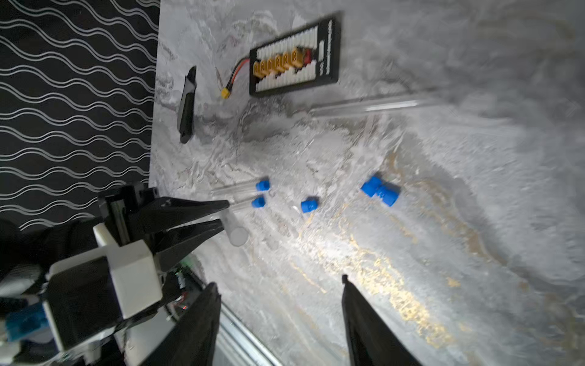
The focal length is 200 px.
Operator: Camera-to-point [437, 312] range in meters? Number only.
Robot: 0.210
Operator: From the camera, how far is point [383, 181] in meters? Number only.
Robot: 0.236
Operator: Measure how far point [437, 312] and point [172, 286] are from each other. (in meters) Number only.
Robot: 0.515
